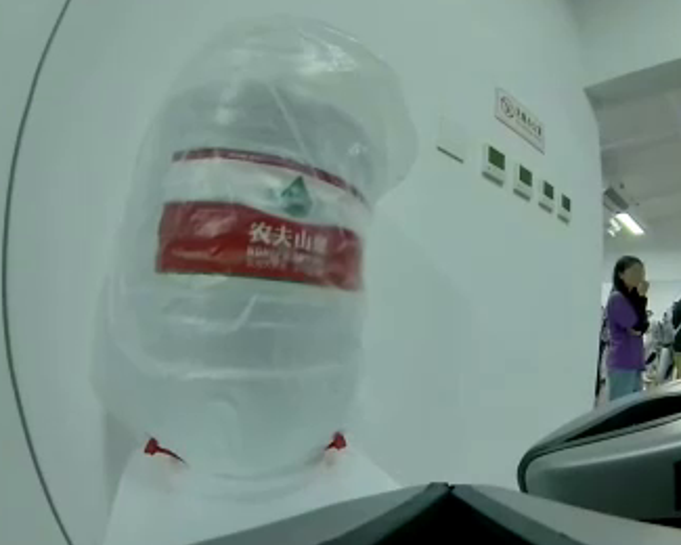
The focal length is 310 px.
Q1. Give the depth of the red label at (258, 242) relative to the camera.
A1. approx. 25.8 cm

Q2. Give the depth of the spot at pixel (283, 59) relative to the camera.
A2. approx. 25.9 cm

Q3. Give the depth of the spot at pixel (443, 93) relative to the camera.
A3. approx. 71.8 cm

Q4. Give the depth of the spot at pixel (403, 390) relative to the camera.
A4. approx. 58.9 cm

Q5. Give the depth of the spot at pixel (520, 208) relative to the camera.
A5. approx. 80.8 cm

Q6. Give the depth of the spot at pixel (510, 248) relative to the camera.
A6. approx. 77.4 cm

